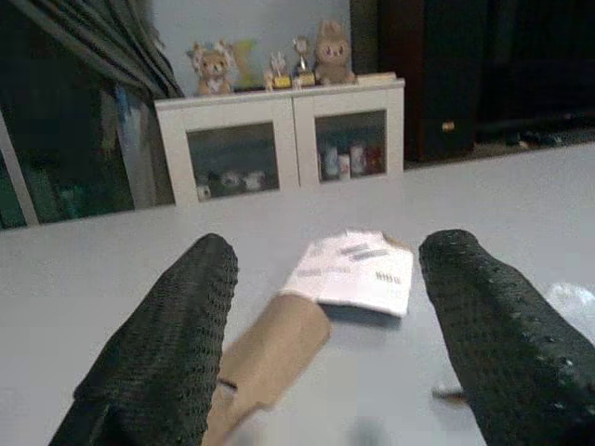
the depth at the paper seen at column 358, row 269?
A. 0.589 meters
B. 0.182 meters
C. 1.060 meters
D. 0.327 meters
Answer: D. 0.327 meters
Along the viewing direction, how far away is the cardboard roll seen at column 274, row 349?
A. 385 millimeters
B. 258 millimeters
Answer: B. 258 millimeters
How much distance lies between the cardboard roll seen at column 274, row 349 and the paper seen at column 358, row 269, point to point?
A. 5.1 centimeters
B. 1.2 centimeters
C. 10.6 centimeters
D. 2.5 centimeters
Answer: C. 10.6 centimeters
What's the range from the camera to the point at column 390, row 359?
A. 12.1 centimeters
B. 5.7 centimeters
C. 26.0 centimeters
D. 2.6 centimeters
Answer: C. 26.0 centimeters
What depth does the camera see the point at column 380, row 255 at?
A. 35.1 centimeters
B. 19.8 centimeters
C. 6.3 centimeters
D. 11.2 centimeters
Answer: A. 35.1 centimeters
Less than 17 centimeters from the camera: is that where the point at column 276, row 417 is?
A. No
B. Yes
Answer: A. No
